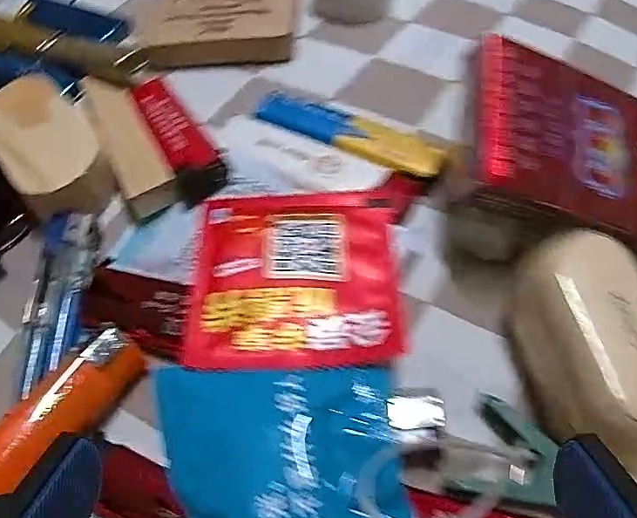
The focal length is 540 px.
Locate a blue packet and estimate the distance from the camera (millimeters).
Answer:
[291,478], 125 millimeters

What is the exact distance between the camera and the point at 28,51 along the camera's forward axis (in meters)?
0.251

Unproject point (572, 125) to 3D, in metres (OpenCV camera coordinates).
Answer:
(0.084, -0.045, 0.161)

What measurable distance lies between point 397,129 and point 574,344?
12.0 centimetres

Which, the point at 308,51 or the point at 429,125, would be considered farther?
the point at 308,51

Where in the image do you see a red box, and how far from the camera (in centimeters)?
[570, 138], 16.0 centimeters

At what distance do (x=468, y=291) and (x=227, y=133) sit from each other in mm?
111

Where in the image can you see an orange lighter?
(47, 434)

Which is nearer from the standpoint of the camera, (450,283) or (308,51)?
(450,283)

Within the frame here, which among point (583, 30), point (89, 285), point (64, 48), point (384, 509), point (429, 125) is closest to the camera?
point (384, 509)

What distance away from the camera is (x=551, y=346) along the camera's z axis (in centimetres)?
14.3

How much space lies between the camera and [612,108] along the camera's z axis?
6.55 inches

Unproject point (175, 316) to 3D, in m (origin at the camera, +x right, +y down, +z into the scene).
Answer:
(-0.044, 0.017, 0.162)

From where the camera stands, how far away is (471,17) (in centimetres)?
26.4

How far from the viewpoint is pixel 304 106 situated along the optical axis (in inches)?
8.50

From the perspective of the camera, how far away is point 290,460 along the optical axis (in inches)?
5.00

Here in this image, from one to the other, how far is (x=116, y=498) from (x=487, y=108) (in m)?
0.159

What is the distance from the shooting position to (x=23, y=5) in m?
0.271

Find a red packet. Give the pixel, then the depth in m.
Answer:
(295, 286), 0.161 m

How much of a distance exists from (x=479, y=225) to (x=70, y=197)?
0.146 meters

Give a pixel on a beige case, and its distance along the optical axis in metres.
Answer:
(596, 338), 0.132 metres

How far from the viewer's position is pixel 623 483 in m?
0.082
